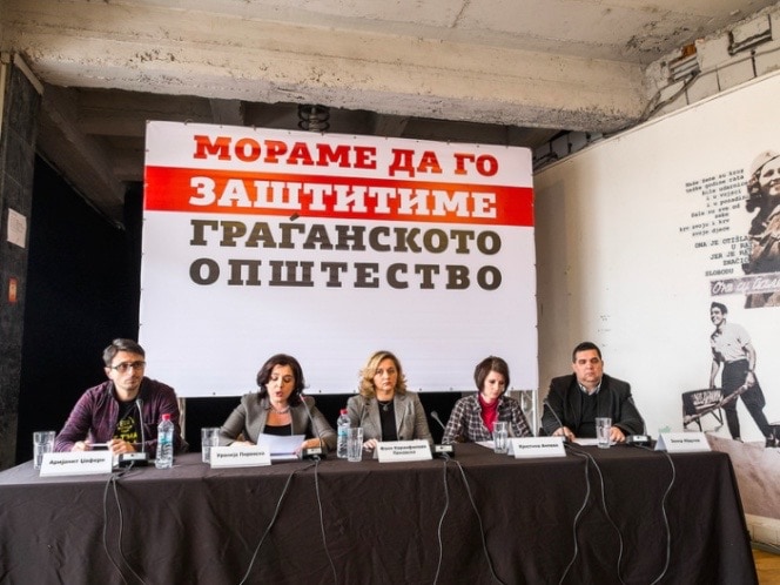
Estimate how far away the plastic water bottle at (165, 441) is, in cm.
180.9
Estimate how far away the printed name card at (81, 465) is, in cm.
164.9
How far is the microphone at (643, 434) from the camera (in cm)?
210.0
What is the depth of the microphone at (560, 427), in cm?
248.8
